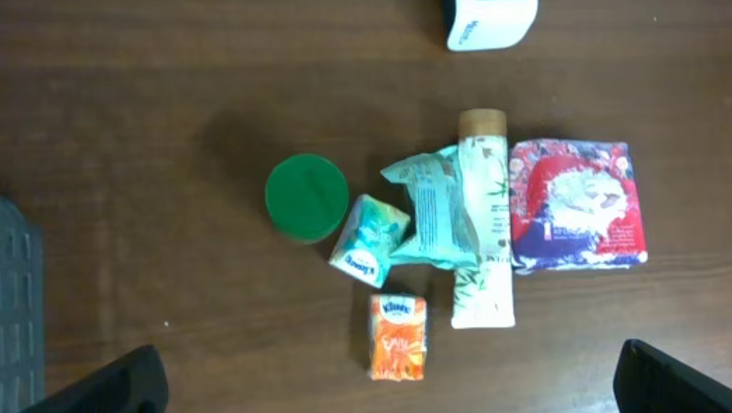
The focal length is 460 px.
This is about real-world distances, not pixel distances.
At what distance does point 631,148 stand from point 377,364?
37.8 centimetres

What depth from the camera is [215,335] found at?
419 mm

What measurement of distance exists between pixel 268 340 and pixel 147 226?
0.495ft

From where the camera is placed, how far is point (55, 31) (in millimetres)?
443

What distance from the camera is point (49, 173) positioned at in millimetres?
422

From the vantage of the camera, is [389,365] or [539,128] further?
[539,128]

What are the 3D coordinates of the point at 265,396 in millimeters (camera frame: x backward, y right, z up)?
(-416, -90, -172)

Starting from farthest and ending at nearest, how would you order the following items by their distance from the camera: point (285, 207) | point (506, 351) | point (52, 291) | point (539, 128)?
1. point (539, 128)
2. point (506, 351)
3. point (52, 291)
4. point (285, 207)

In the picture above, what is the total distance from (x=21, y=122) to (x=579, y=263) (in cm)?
52.9

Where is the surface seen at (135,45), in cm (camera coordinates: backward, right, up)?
(-45.1, -22.1, 15.5)

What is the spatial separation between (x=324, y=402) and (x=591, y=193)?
0.319 meters

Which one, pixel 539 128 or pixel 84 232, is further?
pixel 539 128

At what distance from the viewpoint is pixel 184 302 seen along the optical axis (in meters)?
0.420

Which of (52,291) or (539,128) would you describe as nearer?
(52,291)

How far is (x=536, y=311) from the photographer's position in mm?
462

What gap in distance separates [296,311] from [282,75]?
0.234 meters

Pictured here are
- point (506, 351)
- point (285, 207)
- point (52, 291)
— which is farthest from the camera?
point (506, 351)

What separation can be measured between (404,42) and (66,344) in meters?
0.428

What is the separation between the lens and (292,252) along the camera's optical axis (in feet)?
1.443

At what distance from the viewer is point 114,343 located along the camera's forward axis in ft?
1.335

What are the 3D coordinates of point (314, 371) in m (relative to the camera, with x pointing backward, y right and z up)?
(-0.425, -0.047, -0.153)

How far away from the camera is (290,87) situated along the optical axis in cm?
46.6

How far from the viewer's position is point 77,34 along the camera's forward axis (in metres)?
0.446
